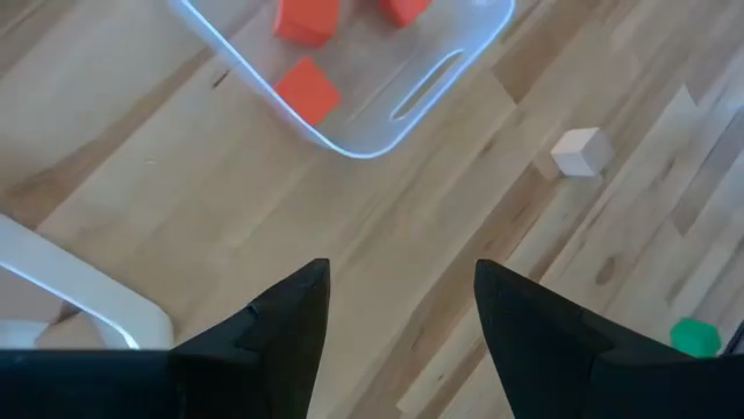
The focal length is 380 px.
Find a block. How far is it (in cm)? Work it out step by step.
Position in the image: (582, 153)
Edge pixels: (551, 152), (613, 152)
Span in the image = 613 - 551 = 62 px
Physical span ≈ 5.0 cm
Depth = focal length * physical span / span in the image = 380 * 5.0 / 62 = 30.6 cm
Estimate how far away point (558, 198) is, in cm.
34.0
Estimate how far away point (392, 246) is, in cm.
28.5
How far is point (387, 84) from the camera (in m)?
0.267
